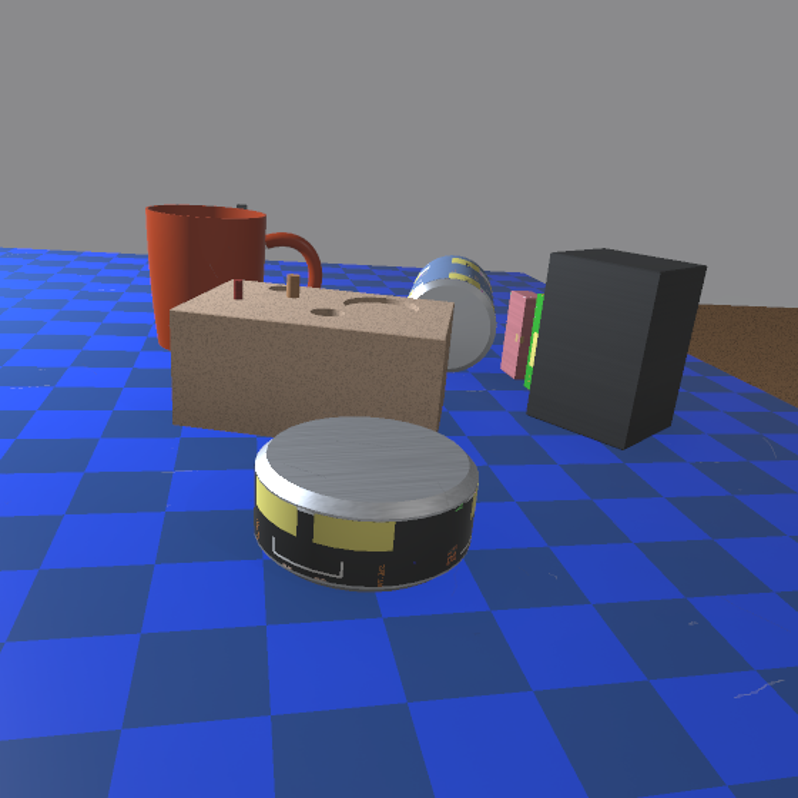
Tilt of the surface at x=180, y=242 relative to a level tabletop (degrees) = 89
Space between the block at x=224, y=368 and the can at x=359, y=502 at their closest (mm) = 40
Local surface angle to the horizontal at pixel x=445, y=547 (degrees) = 90
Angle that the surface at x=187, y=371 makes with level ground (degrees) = 90
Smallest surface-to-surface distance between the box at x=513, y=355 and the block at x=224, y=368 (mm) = 72
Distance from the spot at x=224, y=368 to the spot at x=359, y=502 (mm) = 151
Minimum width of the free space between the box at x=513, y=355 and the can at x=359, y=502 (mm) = 196
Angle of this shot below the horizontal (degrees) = 20
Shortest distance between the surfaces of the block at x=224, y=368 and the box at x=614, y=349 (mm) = 50
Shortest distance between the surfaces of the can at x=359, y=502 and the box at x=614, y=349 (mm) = 129
